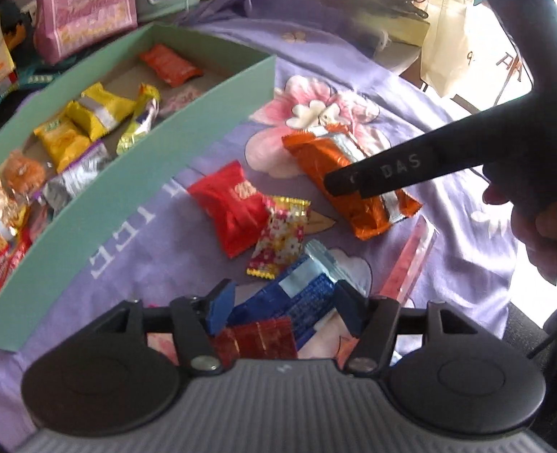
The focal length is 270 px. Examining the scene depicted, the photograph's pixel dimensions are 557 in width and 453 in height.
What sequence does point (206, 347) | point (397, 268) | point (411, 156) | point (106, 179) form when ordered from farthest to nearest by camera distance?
point (397, 268) → point (106, 179) → point (411, 156) → point (206, 347)

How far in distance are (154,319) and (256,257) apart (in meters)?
0.10

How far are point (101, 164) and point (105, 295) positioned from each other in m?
0.11

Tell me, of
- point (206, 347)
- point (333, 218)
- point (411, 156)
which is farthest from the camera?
point (333, 218)

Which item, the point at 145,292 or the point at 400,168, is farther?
the point at 145,292

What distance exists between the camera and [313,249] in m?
0.16

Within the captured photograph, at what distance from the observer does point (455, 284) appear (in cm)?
18.4

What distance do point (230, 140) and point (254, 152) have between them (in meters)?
0.03

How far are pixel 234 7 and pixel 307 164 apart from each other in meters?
0.44

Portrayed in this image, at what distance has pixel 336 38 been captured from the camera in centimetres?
37.1

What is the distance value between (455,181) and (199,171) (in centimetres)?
25.9

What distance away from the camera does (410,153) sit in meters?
0.11

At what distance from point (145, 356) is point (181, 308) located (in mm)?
33

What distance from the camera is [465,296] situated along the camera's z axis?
17.9 centimetres

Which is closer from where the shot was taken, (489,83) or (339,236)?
(339,236)

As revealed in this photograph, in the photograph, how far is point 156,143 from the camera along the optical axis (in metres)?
0.18

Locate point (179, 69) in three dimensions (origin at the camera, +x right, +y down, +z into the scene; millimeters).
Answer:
(-130, -202, 289)

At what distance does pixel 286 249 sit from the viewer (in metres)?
0.18

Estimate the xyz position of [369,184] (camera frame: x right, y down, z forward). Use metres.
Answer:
(0.048, -0.022, 0.136)

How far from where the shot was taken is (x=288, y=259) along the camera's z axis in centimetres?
18.3

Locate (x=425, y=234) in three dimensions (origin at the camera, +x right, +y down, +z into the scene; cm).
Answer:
(12.3, 0.7, 20.0)

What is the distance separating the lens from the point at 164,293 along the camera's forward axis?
0.17m

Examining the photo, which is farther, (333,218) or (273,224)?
(333,218)
